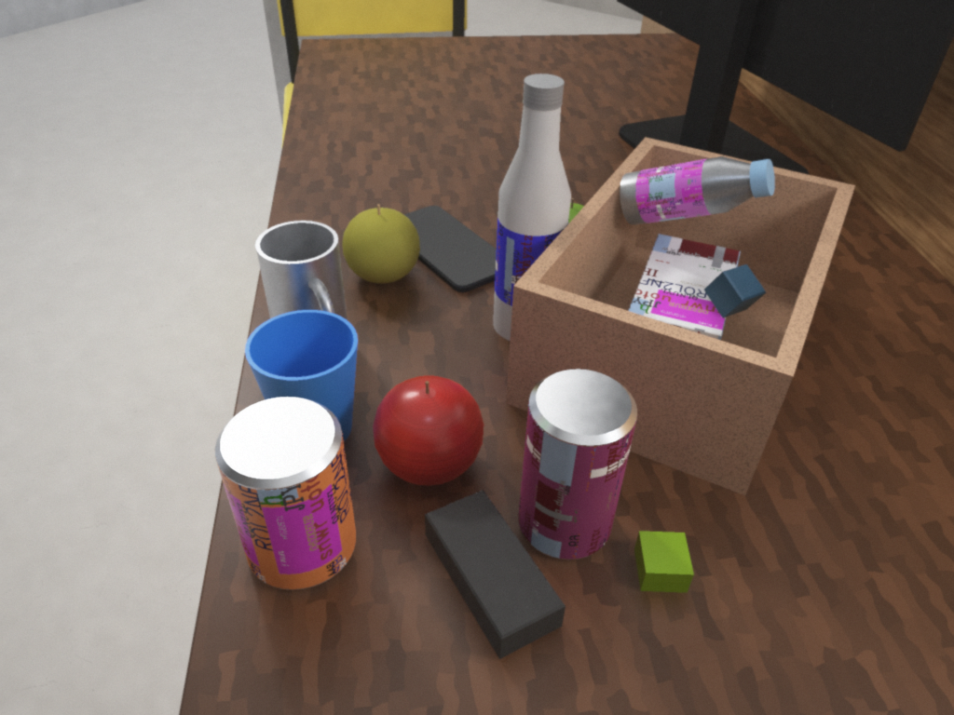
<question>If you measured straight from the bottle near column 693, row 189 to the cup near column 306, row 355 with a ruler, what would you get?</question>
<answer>351 millimeters.</answer>
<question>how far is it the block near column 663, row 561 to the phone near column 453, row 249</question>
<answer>418 millimeters.</answer>
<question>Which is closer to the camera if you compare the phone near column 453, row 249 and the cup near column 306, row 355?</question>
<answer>The cup.</answer>
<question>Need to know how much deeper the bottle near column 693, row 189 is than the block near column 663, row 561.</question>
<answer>146 millimeters.</answer>
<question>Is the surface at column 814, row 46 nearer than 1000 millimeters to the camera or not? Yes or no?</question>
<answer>Yes.</answer>
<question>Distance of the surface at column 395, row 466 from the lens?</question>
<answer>522 millimeters.</answer>
